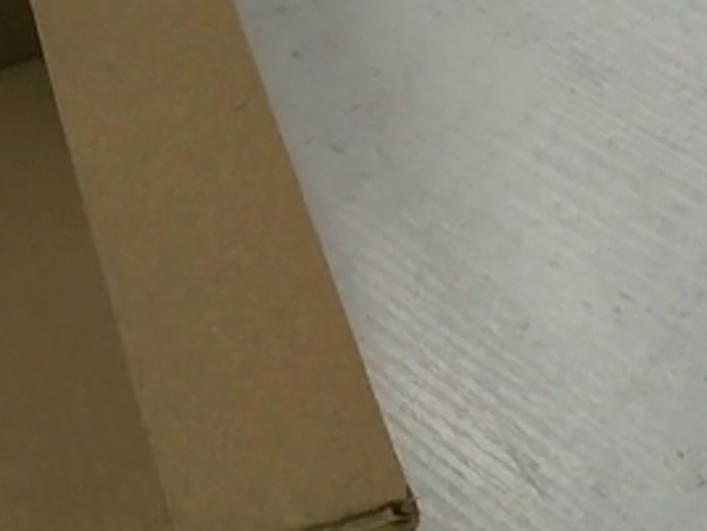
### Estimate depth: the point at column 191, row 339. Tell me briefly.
The camera is 4.3 inches from the point at column 191, row 339.

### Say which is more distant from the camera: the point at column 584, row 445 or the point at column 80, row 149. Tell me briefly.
The point at column 584, row 445 is further away.

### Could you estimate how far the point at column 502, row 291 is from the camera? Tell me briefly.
Approximately 7.5 inches.

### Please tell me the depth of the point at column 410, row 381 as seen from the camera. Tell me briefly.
I'd estimate 7.3 inches.

